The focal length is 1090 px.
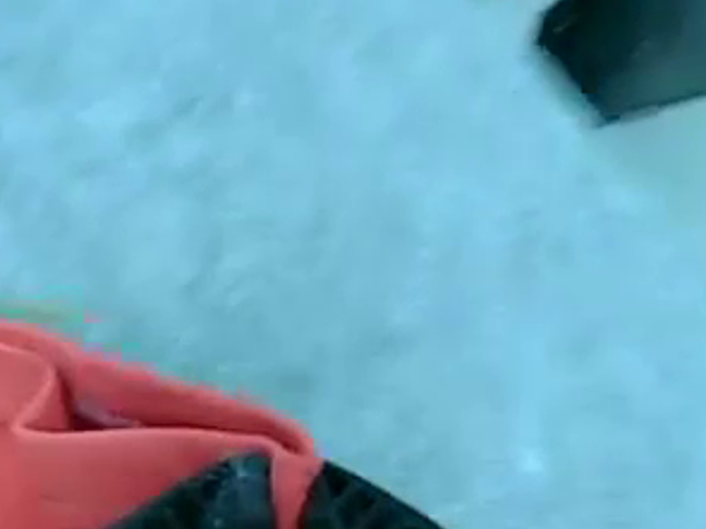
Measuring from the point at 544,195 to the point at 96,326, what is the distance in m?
0.155

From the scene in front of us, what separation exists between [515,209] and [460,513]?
0.093 metres

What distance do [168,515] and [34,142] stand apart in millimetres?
147

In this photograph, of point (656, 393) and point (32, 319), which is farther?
point (656, 393)

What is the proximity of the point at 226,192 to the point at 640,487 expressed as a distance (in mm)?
168

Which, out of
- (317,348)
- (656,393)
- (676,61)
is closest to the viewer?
(317,348)

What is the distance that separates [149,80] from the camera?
26.3 cm

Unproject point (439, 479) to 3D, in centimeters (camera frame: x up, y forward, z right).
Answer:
(-5.9, 29.4, 2.3)

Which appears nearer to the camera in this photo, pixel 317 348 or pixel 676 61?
pixel 317 348

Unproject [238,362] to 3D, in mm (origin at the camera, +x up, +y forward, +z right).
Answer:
(-24, 263, -28)

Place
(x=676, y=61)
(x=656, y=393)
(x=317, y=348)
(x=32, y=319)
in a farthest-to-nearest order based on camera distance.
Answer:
(x=676, y=61) > (x=656, y=393) > (x=317, y=348) > (x=32, y=319)

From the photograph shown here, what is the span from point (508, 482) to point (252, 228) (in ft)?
0.347

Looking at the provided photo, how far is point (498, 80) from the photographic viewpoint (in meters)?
0.337

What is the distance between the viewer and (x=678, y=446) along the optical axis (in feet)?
1.176

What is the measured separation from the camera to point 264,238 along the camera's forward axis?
0.274 m

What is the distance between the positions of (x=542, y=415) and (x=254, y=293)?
4.06 inches

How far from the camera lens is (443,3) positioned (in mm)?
329

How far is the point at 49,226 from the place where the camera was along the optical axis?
24.1cm

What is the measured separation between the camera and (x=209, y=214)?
26.6cm

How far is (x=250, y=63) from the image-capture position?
282mm

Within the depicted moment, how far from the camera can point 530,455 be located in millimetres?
316

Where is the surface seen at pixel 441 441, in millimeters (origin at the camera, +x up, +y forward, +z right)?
(-49, 297, 24)

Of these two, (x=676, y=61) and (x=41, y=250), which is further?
(x=676, y=61)
